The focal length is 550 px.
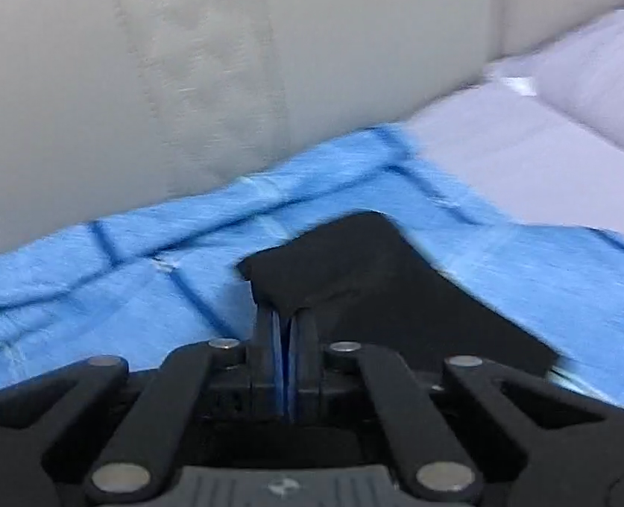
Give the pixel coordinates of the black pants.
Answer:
(367, 265)

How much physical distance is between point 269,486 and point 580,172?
35.4 centimetres

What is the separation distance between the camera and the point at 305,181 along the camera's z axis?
1.028 feet

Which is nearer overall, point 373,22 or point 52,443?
point 52,443

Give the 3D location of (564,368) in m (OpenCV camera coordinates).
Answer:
(0.112, 0.053, 0.225)

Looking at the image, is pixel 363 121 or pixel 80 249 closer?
pixel 80 249

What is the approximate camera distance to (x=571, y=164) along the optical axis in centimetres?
35.2

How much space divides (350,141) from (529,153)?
12.8 cm

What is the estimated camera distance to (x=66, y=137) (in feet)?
0.824

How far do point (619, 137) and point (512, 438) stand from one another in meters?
0.423

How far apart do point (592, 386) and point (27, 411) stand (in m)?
0.223

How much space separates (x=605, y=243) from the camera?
0.277 metres

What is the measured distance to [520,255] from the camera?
0.276 m

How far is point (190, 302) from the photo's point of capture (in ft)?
0.865

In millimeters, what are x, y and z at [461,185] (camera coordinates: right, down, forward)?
(90, -40, 323)

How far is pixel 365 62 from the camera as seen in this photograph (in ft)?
1.076

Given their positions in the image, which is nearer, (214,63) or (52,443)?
(52,443)

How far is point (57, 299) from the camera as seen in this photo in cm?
25.0
